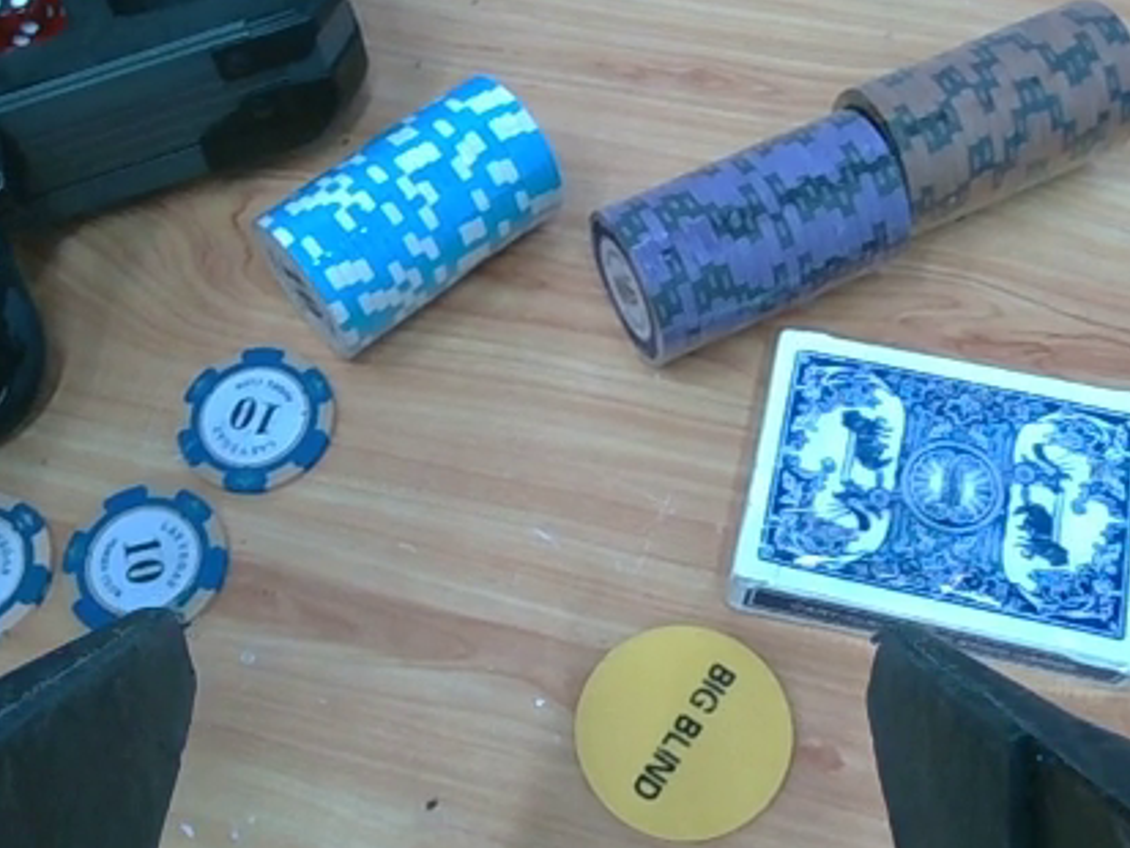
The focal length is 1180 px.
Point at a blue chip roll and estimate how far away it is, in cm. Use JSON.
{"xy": [450, 184], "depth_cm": 27.9}
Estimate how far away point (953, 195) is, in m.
0.285
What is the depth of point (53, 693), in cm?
11.3
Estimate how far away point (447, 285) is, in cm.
29.5
